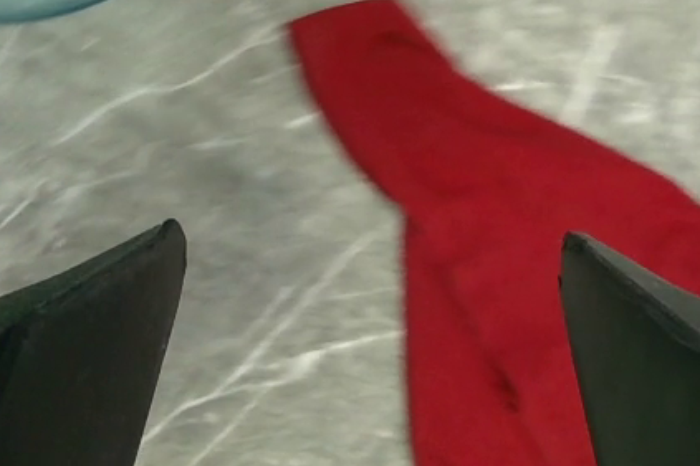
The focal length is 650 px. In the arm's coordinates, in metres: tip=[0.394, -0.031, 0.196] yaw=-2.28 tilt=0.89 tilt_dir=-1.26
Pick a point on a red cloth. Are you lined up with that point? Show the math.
Red cloth: pixel (489, 179)
Where the gripper would land if it went straight down: (178, 151)
Offset right in the image ~ 0.179 m
Offset up in the image ~ -0.027 m
Image right, in the arm's axes = (cos(yaw), sin(yaw)) = (cos(-2.28), sin(-2.28)) = (-0.651, -0.759)
Image up, in the arm's axes = (-sin(yaw), cos(yaw)) = (0.759, -0.651)
Move = offset right * image right + offset up * image up = 0.179 * (-0.651, -0.759) + (-0.027) * (0.759, -0.651) = (-0.137, -0.118) m
New position = tip + move = (0.394, -0.031) + (-0.137, -0.118) = (0.257, -0.149) m
Length of the move = sqrt((-0.137)**2 + (-0.118)**2) = 0.181 m
Lined up (within 0.02 m)? 0.181 >= 0.02, so no
